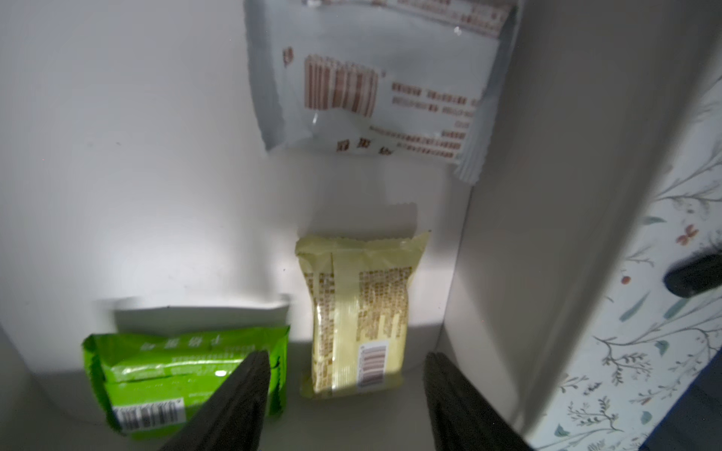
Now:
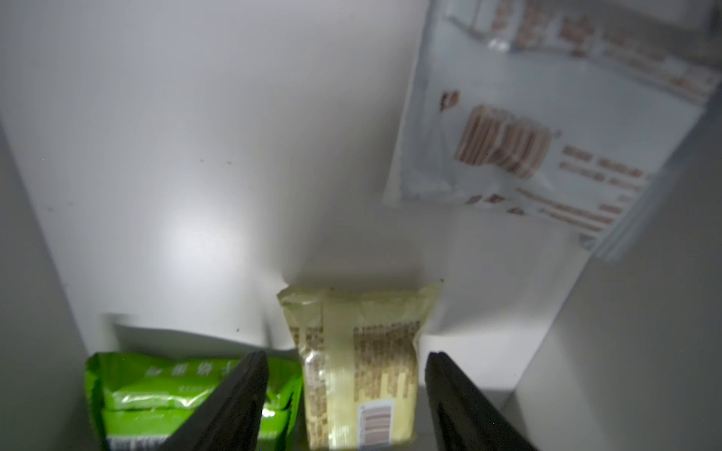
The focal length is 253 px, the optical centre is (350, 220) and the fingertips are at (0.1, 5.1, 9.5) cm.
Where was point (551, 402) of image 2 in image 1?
[467, 332]
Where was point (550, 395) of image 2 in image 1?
[466, 325]
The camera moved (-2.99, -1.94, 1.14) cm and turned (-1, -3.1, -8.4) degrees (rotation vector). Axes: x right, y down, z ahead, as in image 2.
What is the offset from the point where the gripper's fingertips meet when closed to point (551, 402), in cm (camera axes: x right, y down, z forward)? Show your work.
Same point in image 1: (467, 332)
Lens distortion: small
Corrected for the turn = (467, 332) rotated by (1, 3.1, 8.4) degrees = (465, 347)
Shift in x = 465 - 551 = -86 px
Pixels from centre = 465 - 350 = 115 px
Depth = (focal length * move right - pixels from centre * move ahead) / shift = (253 * (-2.99) - 115 * 1.14) / (-86) = (-756.47 - 131.1) / (-86) = -887.57 / (-86) = 10.3 cm
Right of the camera: about 8.2 cm
Down from the camera: about 6.9 cm
Offset = (right, down, depth) - fingertips = (8.2, 6.9, 10.3) - (0.1, 5.1, 9.5) = (8.1, 1.8, 0.8) cm
Is that point where the fingertips would close? no
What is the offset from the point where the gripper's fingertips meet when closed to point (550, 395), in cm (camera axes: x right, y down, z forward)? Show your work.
Same point in image 1: (466, 325)
Lens distortion: small
Corrected for the turn = (466, 325) rotated by (1, 3.1, 8.4) degrees = (465, 339)
Shift in x = 465 - 550 = -85 px
Pixels from centre = 465 - 350 = 115 px
Depth = (focal length * move right - pixels from centre * move ahead) / shift = (253 * (-2.99) - 115 * 1.14) / (-85) = (-756.47 - 131.1) / (-85) = -887.57 / (-85) = 10.4 cm
Right of the camera: about 8.3 cm
Down from the camera: about 6.7 cm
Offset = (right, down, depth) - fingertips = (8.3, 6.7, 10.4) - (0.1, 5.1, 9.5) = (8.2, 1.6, 0.9) cm
Is that point where the fingertips would close? no
